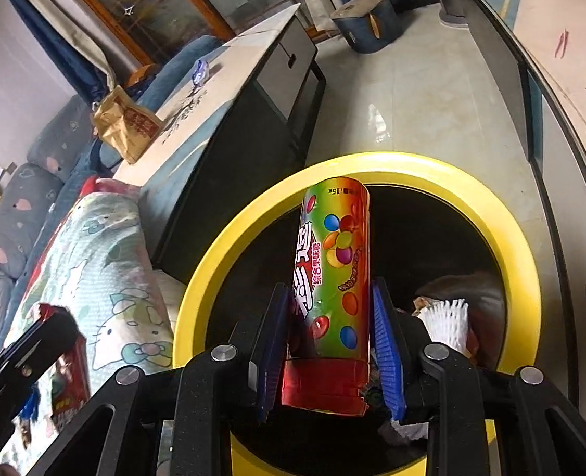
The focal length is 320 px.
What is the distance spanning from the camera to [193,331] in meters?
0.254

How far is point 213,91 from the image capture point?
0.955 meters

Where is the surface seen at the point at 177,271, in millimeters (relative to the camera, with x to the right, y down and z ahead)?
(-240, 70, 632)

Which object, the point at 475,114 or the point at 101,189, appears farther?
the point at 475,114

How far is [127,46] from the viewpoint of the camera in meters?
2.147

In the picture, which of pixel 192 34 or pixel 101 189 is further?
pixel 192 34

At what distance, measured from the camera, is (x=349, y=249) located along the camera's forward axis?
0.115 m

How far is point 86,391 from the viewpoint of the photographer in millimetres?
130

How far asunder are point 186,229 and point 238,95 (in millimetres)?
422

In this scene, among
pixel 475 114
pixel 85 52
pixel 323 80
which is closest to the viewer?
pixel 475 114

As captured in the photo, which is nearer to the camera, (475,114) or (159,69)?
(475,114)

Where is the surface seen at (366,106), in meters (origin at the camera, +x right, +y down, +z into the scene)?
(0.285, -0.517, 1.169)

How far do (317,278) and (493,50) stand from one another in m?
0.765

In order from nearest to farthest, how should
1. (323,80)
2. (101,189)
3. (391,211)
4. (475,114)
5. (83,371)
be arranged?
(83,371) → (391,211) → (101,189) → (475,114) → (323,80)

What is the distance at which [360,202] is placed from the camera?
12.7cm

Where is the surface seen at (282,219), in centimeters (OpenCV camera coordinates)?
(-1.0, -1.7, 30.0)

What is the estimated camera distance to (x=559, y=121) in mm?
276

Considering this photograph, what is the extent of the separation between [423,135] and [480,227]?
0.861 m

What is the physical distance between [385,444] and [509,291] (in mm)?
249

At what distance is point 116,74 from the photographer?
7.211 ft

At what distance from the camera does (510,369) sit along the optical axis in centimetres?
12.2

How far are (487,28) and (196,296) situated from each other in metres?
0.736

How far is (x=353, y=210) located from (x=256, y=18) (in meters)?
2.464
